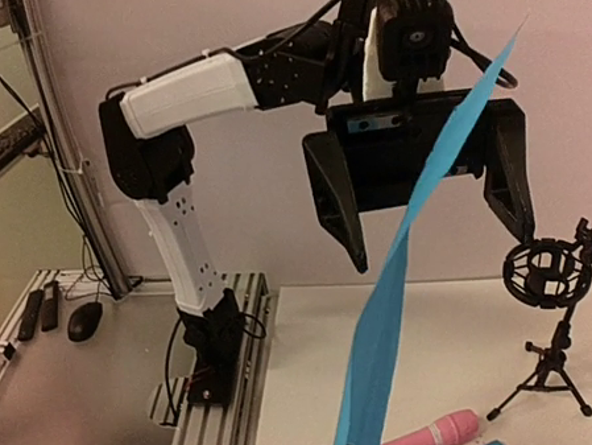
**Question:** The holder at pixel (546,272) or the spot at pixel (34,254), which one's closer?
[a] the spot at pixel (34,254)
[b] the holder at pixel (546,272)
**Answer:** b

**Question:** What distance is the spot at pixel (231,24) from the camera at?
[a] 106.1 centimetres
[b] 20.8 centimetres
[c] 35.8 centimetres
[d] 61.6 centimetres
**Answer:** d

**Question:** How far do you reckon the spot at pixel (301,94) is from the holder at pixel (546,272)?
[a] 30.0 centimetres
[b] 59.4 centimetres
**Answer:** a

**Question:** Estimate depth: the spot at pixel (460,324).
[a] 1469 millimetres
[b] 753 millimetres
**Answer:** b

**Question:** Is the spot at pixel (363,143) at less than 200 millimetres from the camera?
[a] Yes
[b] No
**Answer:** b

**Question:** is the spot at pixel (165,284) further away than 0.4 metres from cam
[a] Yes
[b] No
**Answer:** a

